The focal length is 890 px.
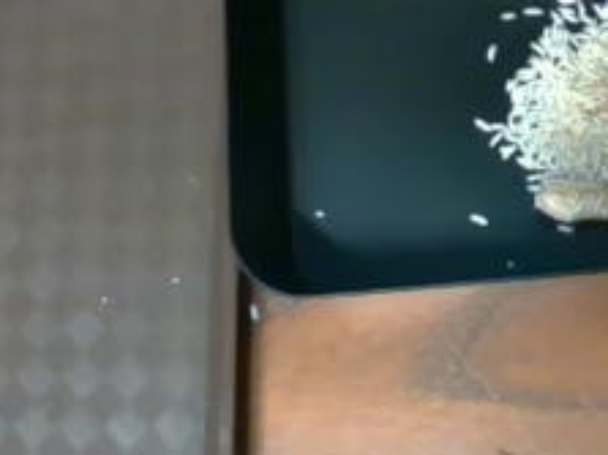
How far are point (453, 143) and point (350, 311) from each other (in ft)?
0.227

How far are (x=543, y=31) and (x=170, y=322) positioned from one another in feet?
0.550

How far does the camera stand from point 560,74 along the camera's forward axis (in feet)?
0.986

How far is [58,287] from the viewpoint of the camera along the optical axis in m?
0.335

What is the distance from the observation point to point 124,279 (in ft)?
1.080

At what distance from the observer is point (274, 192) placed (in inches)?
12.30

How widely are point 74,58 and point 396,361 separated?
169 mm

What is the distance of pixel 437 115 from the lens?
12.24 inches

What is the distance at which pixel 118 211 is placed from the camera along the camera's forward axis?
335 millimetres

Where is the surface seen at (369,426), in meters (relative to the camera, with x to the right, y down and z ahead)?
(0.023, 0.068, 0.299)

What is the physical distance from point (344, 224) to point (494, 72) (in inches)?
2.97

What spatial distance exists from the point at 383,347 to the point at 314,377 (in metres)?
0.026

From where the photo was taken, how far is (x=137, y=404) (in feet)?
1.045

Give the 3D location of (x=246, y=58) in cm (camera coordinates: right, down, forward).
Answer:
(-1.8, -5.8, 31.1)

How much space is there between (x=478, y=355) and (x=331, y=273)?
58 mm

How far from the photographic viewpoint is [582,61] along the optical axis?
29.9 centimetres

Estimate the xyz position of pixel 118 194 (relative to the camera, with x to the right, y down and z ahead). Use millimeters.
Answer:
(-66, -12, 336)

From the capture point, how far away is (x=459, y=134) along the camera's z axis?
1.008 feet
